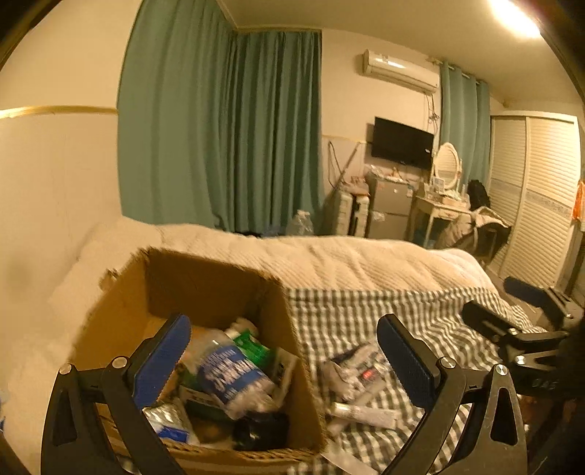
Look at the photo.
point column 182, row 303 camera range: 35.0 cm
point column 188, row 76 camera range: 104.9 cm
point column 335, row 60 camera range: 168.1 cm
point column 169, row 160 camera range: 112.9 cm
